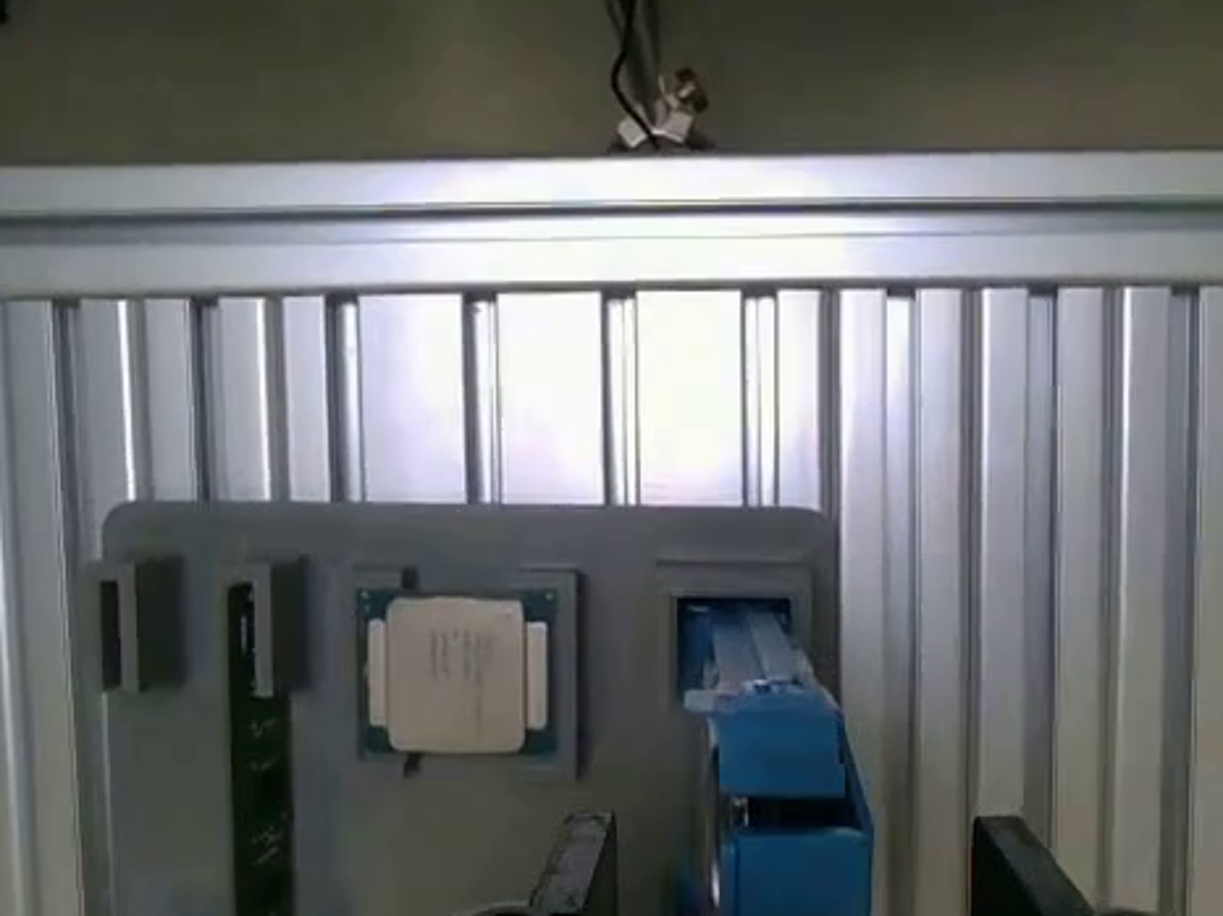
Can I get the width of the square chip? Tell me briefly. 2.0 inches or so.
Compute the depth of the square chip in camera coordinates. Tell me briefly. Looks like 10.8 inches.
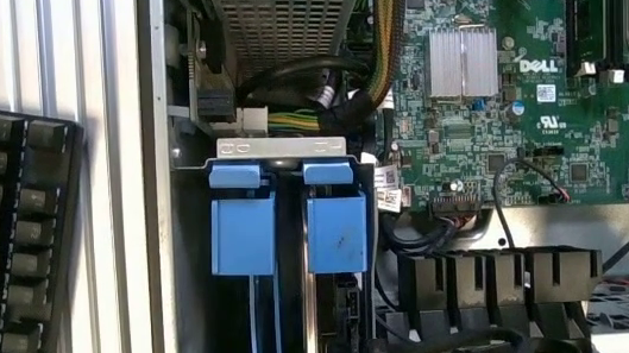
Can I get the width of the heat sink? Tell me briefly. 1.7 inches or so.
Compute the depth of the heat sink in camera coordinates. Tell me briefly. Looks like 11.7 inches.
